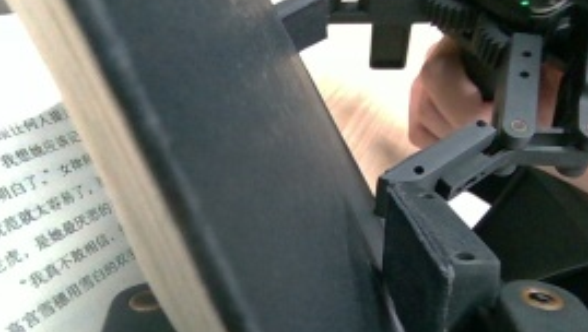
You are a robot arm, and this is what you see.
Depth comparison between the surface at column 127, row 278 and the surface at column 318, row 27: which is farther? surface at column 318, row 27
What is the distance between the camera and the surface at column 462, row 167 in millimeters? 150
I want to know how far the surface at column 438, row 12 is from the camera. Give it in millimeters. 200
